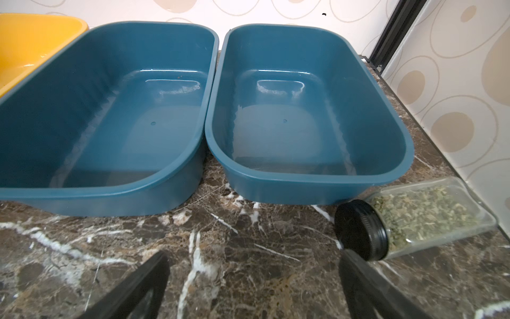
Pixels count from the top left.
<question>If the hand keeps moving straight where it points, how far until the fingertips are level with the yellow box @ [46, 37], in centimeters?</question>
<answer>~22.8 cm</answer>
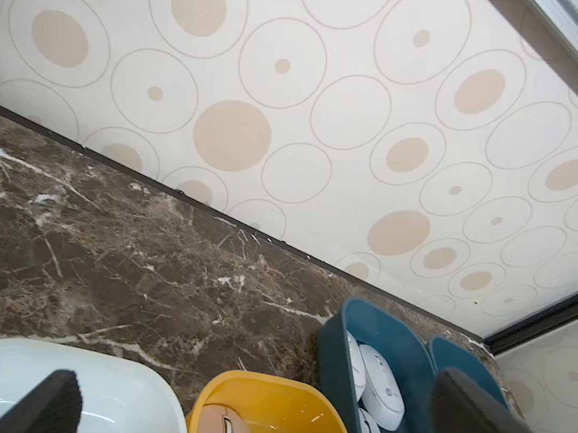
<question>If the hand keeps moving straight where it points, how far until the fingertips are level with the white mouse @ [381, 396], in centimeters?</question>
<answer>~21.6 cm</answer>
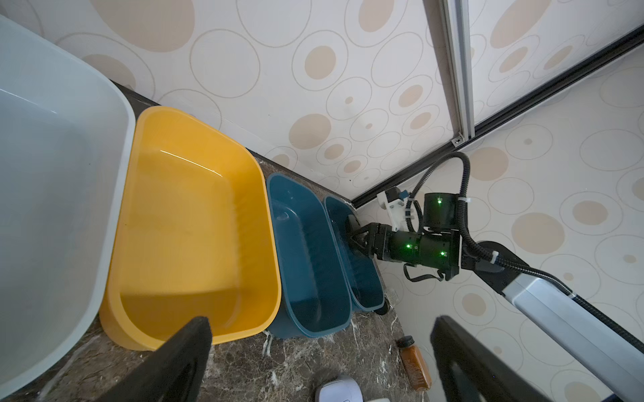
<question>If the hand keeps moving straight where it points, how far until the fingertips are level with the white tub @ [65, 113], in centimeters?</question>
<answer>~17.0 cm</answer>
